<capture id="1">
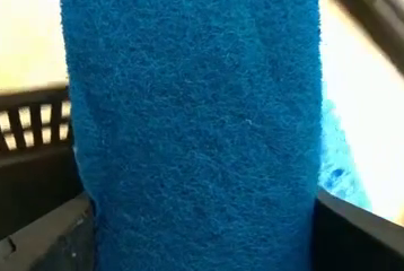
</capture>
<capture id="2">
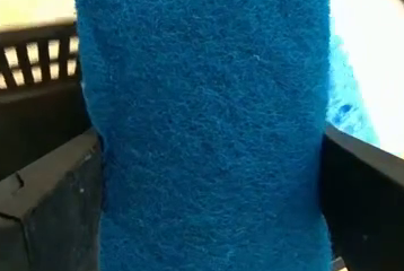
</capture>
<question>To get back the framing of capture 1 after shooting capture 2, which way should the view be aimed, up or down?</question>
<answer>Up</answer>
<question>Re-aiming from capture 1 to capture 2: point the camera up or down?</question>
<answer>Down</answer>
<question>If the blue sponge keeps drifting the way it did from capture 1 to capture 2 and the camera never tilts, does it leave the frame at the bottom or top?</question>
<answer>Top</answer>
